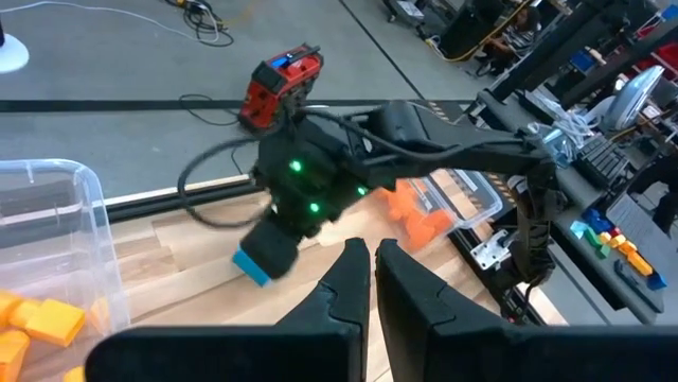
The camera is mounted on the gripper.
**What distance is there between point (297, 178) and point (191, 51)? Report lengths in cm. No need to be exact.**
213

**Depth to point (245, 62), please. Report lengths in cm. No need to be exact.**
228

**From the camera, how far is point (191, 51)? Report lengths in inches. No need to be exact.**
82

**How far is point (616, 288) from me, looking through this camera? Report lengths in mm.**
912

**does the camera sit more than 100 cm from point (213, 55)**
yes

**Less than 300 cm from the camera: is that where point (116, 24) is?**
yes

